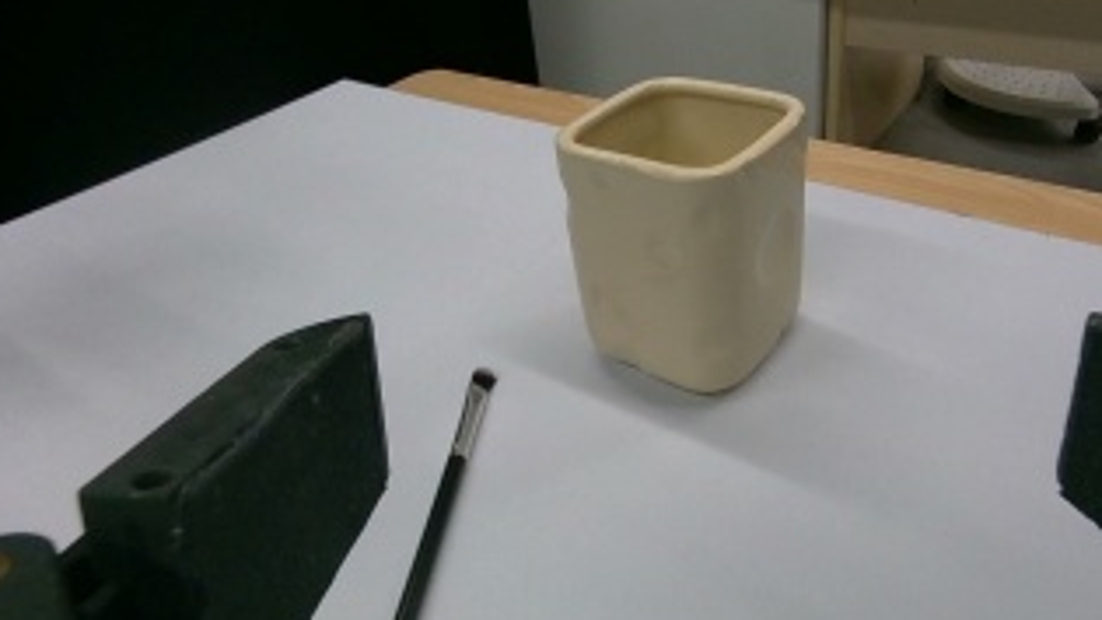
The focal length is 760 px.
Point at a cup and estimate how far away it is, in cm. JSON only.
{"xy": [729, 239], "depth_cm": 27.1}
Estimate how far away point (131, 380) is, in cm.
36.5
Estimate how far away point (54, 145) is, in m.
1.13
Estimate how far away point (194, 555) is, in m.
0.06
